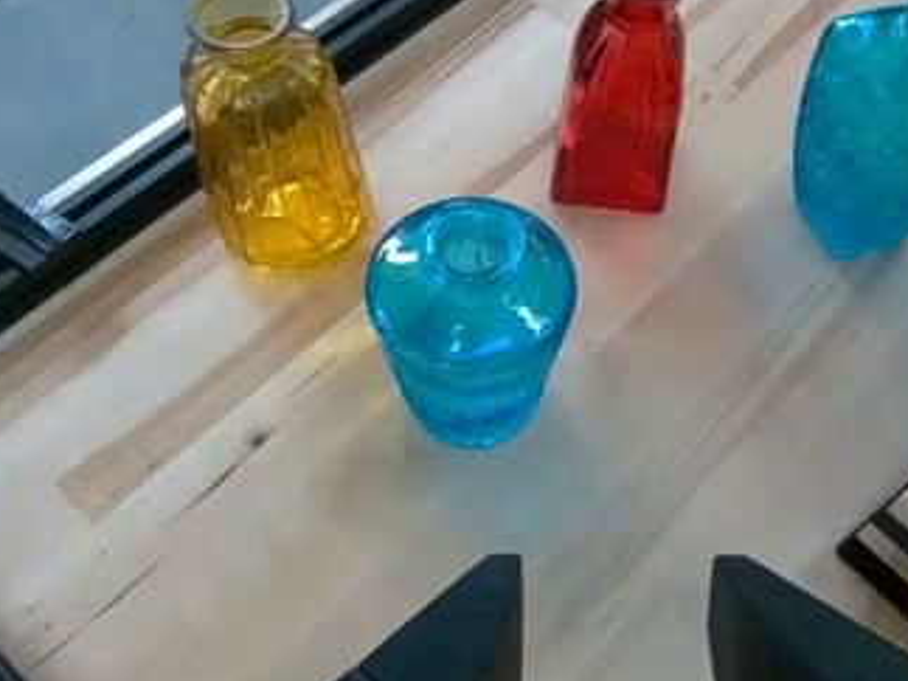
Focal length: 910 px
If a printed copy of the photo were rotated by 180 degrees once, where would the yellow vase at column 279, row 167 be, left or right? Answer: right
To narrow the gap between the slim red vase at column 625, row 83 and the yellow vase at column 279, row 167 by nudging only the yellow vase at column 279, row 167, which side of the yellow vase at column 279, row 167 do you touch, left or right, in the camera's view? Answer: left
